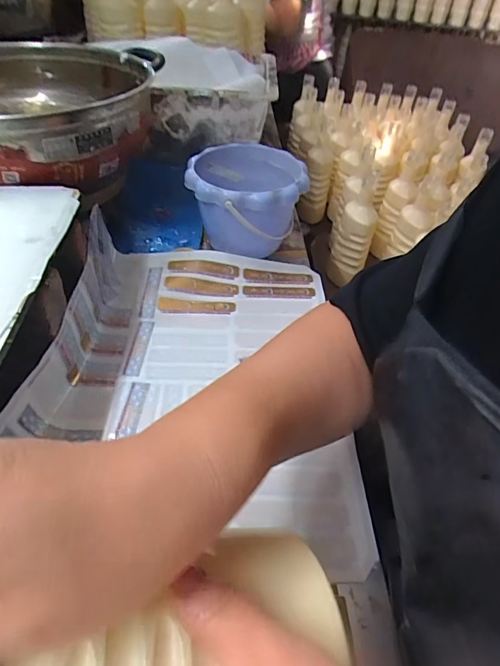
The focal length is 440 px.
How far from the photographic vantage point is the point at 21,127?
0.419 metres

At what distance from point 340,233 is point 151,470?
0.908 metres

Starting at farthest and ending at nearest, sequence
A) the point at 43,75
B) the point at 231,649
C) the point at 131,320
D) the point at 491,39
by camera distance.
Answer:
the point at 491,39 → the point at 43,75 → the point at 131,320 → the point at 231,649

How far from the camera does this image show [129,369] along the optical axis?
0.467 meters

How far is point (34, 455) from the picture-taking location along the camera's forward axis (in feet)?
0.500

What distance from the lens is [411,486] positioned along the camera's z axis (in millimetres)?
253

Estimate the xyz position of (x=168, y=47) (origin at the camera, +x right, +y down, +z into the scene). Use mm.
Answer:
(-177, -618, 959)

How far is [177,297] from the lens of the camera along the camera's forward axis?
0.546m

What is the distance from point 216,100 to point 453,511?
2.253ft

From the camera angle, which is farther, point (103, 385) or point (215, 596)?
point (103, 385)

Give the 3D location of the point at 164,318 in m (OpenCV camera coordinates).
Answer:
(-0.101, -0.018, 0.526)

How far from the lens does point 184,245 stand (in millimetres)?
623

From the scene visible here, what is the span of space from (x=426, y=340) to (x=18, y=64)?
0.716 meters

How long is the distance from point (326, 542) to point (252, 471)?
0.670 feet

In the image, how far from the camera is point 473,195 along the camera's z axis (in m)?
0.250

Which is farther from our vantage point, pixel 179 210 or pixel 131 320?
pixel 179 210

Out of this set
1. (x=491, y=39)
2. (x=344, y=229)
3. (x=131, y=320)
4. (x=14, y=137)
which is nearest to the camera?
(x=14, y=137)

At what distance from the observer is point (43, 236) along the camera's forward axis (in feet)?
1.299

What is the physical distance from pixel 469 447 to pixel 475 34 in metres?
2.653

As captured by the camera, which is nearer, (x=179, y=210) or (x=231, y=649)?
(x=231, y=649)

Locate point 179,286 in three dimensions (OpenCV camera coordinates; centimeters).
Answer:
(-8.9, -5.9, 55.7)

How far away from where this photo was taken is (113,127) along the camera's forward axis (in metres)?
0.473

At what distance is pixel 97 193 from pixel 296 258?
273 millimetres
